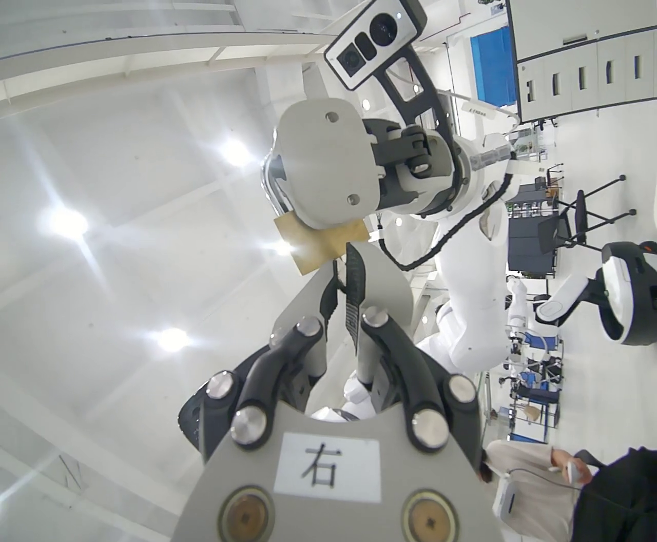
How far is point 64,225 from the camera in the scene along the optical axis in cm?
227.4
